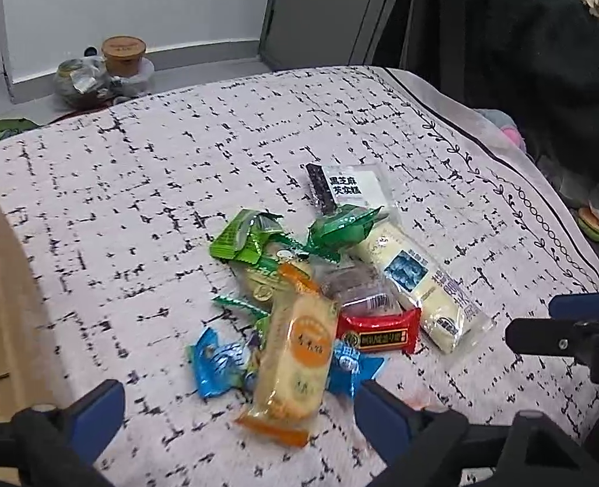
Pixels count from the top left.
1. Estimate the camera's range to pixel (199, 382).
Roughly 10.2in from the viewpoint.
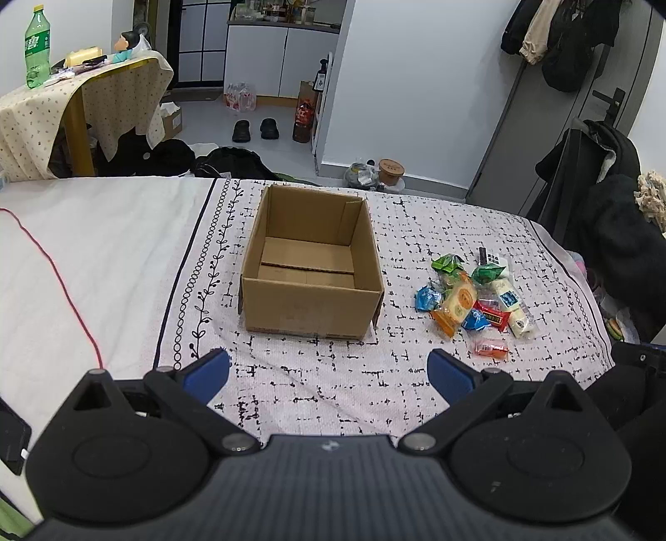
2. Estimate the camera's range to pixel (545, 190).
Roughly 31.7in from the viewpoint.
